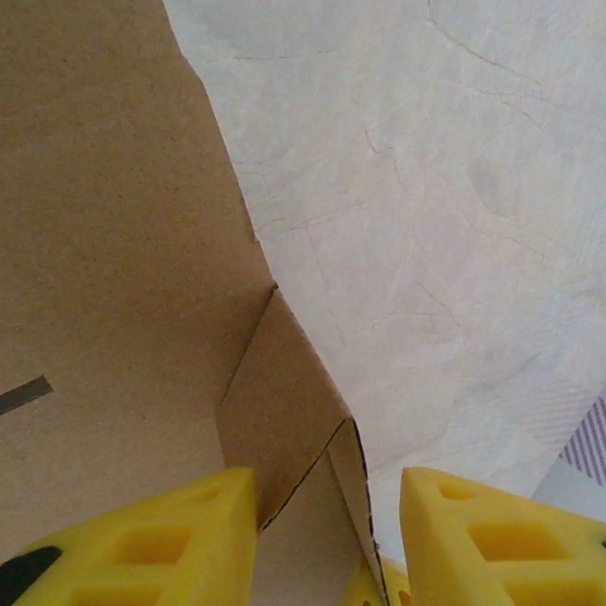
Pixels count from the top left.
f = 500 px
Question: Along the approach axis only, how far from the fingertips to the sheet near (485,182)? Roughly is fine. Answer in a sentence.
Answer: The fingertips would draw level with the sheet near (485,182) after a forward move of 13 centimetres.

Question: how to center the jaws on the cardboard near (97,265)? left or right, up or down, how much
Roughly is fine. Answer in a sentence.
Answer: In the wrist camera view, aligning the jaws with the cardboard near (97,265) takes a move of 5 centimetres to the left and 3 centimetres up.

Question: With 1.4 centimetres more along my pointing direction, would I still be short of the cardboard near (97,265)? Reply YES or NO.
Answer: YES.

